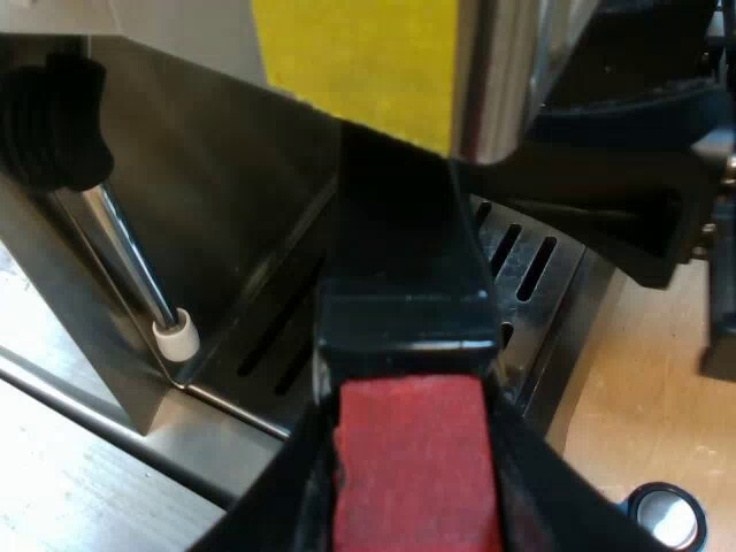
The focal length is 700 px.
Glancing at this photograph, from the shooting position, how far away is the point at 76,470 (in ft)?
0.792

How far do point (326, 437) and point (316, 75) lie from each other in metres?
0.052

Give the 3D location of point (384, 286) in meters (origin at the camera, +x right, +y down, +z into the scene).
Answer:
(0.001, -0.001, 0.095)

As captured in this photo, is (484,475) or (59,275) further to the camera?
(59,275)

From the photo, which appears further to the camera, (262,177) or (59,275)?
(262,177)

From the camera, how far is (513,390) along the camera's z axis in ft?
0.825

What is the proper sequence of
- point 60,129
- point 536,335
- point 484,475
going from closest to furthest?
point 484,475, point 60,129, point 536,335

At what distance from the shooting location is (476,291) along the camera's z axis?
9.5cm

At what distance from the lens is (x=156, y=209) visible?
0.675 feet

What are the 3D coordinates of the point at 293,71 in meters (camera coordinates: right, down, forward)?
(-0.009, -0.024, 0.075)

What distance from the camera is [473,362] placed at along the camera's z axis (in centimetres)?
9.3

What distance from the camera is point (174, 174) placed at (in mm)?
208

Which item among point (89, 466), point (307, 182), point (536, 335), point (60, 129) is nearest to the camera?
point (60, 129)

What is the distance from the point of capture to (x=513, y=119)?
0.070 meters

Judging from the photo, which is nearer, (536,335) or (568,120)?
(568,120)

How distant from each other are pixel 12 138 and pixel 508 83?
0.357 ft

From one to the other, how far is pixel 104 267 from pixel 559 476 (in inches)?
6.09

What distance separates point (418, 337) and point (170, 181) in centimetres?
14.1

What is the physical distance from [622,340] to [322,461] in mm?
265

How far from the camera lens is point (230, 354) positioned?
26.1 centimetres

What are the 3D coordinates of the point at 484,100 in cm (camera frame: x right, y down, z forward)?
(1.0, -1.8, 6.7)

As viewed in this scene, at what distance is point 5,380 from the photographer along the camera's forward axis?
0.267 metres
